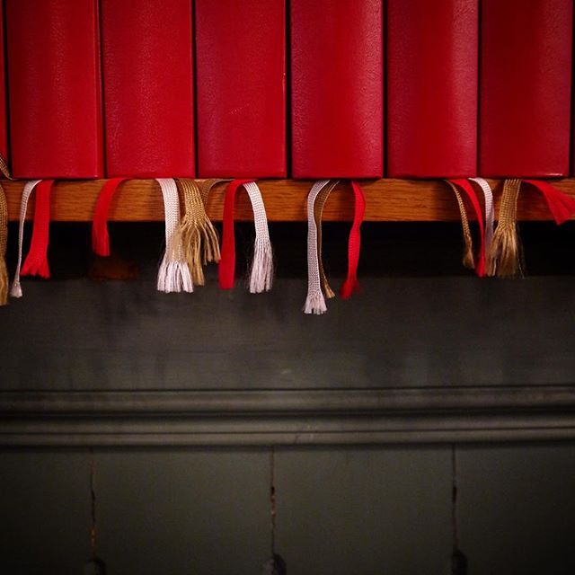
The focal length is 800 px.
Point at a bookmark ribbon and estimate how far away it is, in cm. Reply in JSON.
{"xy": [21, 234], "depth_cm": 38.5}
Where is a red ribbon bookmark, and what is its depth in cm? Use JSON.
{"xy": [354, 243], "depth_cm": 38.6}
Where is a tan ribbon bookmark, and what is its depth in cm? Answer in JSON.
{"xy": [319, 234], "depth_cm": 38.7}
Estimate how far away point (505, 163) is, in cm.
38.1
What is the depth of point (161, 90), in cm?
37.9
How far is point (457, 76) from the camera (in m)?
0.376
